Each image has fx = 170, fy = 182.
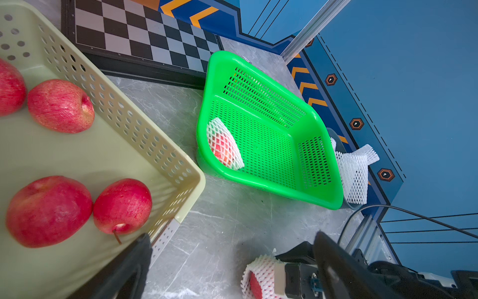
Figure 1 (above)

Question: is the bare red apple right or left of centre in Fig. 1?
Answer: left

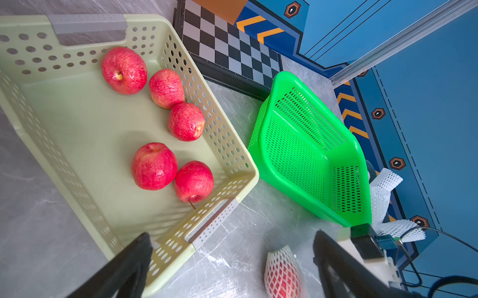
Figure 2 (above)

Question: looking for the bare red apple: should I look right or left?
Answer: left

